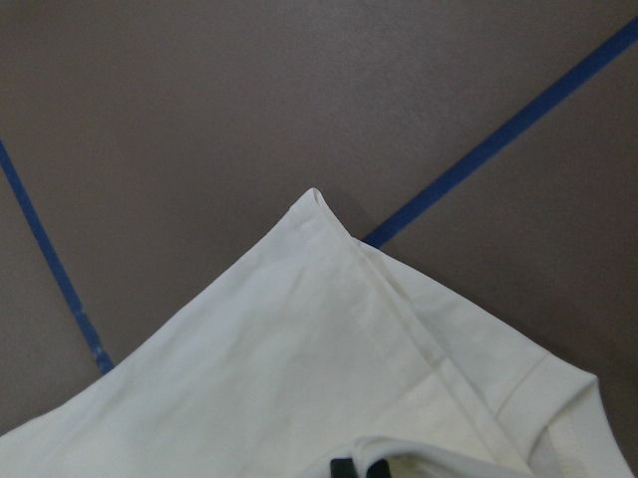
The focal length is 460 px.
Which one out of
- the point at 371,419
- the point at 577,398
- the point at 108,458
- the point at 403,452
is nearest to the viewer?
the point at 403,452

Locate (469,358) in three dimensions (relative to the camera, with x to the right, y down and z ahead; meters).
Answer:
(0.075, 0.062, 0.234)

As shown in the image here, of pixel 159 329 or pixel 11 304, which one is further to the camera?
pixel 11 304

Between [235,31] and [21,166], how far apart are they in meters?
0.204

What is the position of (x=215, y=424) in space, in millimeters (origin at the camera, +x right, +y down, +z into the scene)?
(-62, 111, 273)

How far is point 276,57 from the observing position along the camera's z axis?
0.307 metres

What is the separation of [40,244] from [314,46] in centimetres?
24.8

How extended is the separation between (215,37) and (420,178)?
18.2cm

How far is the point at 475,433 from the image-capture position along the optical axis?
0.741 ft

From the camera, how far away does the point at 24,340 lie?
1.099ft

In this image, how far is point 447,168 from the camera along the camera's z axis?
0.845 ft

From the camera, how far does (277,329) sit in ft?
0.884

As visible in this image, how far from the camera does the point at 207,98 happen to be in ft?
1.047

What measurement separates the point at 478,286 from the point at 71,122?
320mm

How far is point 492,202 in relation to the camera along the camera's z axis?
0.810ft

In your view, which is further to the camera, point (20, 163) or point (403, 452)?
point (20, 163)

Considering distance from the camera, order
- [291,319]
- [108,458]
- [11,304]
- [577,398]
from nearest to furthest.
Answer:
[577,398] → [291,319] → [108,458] → [11,304]

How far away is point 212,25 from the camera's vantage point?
32.8 centimetres

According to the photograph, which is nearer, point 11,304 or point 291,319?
point 291,319

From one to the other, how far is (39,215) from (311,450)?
267 mm

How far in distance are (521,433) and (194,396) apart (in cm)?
18.3

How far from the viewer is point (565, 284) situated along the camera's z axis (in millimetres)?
230

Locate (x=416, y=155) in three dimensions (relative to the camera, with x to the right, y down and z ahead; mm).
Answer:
(55, -47, 264)
